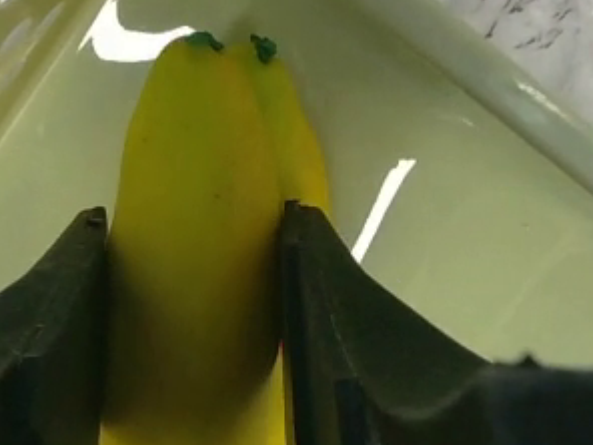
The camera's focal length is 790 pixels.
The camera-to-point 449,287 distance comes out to 19.1 cm.
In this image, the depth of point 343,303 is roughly 9.9 cm.
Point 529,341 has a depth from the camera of 19.7 cm.
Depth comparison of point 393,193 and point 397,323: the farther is point 393,193.
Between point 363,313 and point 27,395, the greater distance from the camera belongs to point 363,313.
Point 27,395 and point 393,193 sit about 12.0 cm from each other.
